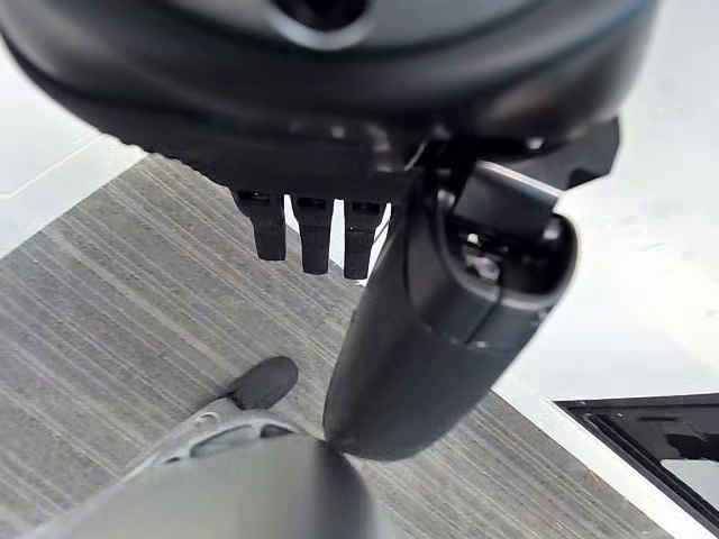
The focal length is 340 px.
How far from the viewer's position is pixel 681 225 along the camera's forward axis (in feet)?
0.906

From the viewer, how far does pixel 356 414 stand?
7.9cm

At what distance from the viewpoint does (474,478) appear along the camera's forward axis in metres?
0.658

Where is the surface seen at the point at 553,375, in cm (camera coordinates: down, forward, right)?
(15.9, 58.8, 30.8)

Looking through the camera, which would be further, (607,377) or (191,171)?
(191,171)

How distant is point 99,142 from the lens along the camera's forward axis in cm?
55.3

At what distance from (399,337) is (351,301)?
636 millimetres

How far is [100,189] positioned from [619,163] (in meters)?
0.772

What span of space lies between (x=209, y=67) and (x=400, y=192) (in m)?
0.039

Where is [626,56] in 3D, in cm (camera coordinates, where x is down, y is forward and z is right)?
(-2.9, 4.4, 3.3)

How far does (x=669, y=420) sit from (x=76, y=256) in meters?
0.965

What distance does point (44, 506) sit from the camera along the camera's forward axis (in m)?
0.481

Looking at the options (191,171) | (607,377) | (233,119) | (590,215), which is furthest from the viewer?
(191,171)

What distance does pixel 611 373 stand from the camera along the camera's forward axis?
1.604 feet

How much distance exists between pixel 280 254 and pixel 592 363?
0.511m

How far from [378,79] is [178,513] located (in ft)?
0.670

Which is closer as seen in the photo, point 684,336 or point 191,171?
point 684,336

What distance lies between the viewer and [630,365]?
0.450 metres

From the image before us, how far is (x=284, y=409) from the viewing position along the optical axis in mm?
603

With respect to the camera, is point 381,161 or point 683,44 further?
point 683,44

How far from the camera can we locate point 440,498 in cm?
63.0

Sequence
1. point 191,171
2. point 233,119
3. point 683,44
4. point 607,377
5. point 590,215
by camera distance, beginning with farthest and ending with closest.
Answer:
point 191,171 → point 607,377 → point 590,215 → point 683,44 → point 233,119

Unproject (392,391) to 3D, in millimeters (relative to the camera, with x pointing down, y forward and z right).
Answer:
(22, 70, 4)
